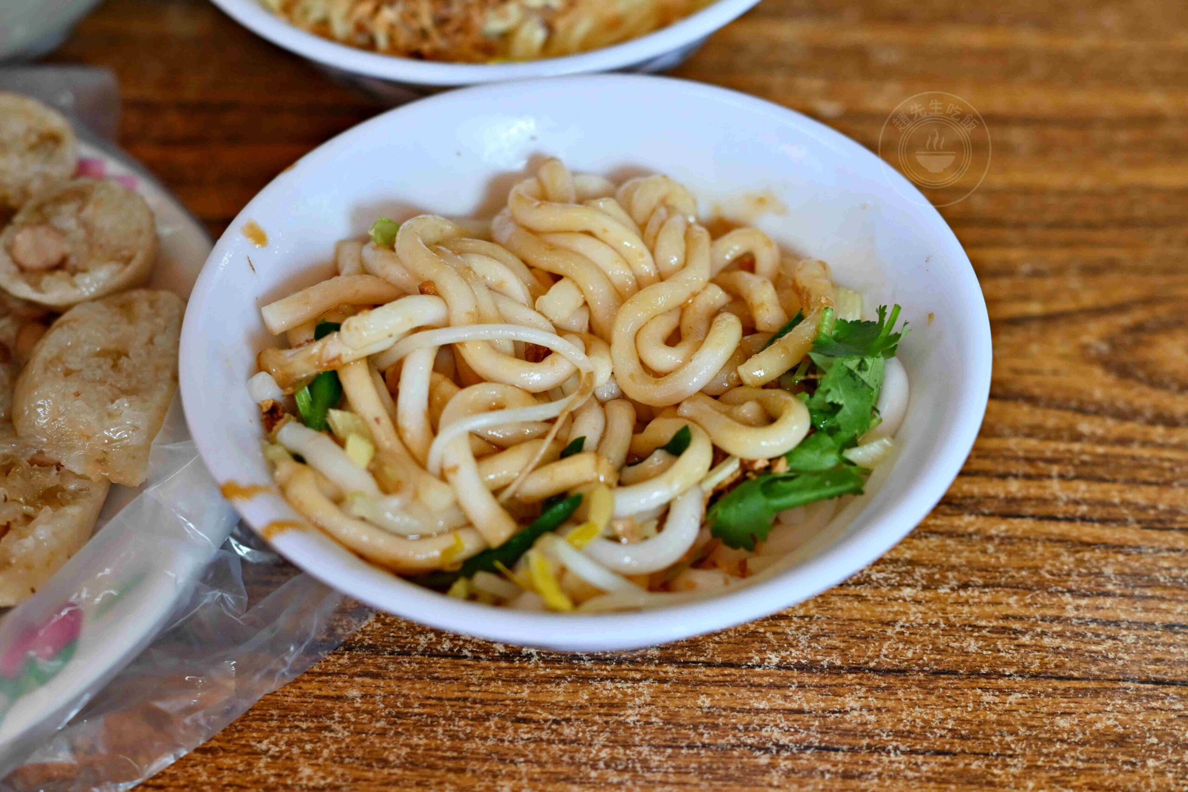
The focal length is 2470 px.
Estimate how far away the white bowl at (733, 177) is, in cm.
50.3
